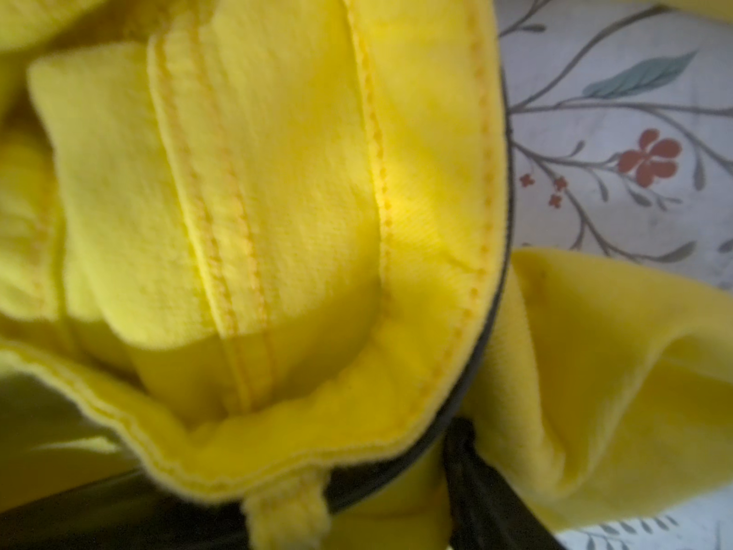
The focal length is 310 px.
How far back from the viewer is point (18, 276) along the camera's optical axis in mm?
56

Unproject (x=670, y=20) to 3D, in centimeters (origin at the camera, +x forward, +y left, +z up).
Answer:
(9.1, -8.8, 6.9)

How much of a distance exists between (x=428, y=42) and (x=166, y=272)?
0.207ft

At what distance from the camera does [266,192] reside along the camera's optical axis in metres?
0.059

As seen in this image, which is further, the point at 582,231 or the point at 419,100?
the point at 582,231

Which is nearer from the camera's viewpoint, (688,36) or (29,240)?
(29,240)

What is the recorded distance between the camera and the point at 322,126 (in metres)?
0.061

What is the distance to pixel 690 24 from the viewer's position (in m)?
0.090

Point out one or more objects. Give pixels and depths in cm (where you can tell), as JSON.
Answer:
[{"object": "yellow waistband", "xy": [278, 190], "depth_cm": 6.0}, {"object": "belt", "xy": [378, 485]}]

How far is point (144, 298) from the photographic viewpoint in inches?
2.31

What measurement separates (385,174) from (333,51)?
0.079 ft

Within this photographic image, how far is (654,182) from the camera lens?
0.096 metres

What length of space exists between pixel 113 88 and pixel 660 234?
0.144 meters

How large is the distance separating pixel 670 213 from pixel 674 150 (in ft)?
0.057

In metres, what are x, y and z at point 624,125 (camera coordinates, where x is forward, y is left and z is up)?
(0.095, -0.079, 0.042)

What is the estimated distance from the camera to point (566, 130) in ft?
0.319

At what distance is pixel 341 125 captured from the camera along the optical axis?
6.3cm

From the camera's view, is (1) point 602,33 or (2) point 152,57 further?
(1) point 602,33
